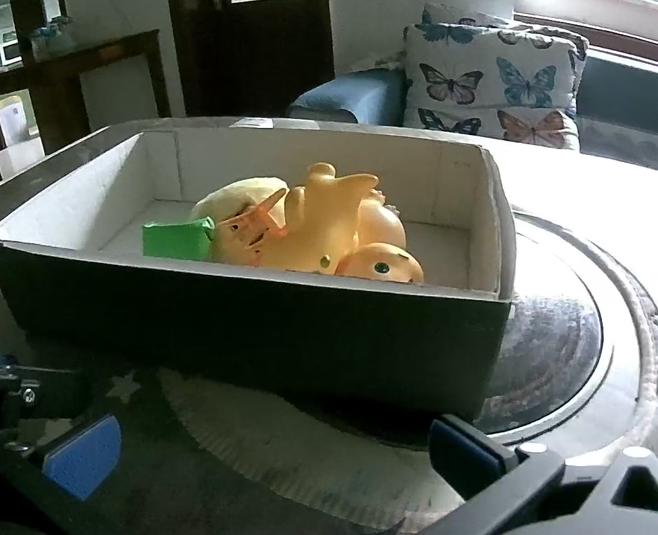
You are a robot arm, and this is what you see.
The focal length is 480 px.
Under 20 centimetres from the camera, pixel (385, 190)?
No
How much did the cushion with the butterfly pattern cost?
I can't tell its price from the photo.
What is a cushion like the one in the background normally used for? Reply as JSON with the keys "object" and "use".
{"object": "cushion", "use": "making a seat more comfortable to sit on or lean against"}
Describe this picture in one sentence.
An open box holding several yellow and orange toy-like objects and a green item sits on a round surface, with gripper parts in the lower corners and a blue sofa with a butterfly cushion behind.
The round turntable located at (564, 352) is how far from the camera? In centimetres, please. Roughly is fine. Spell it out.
Twenty-four centimetres
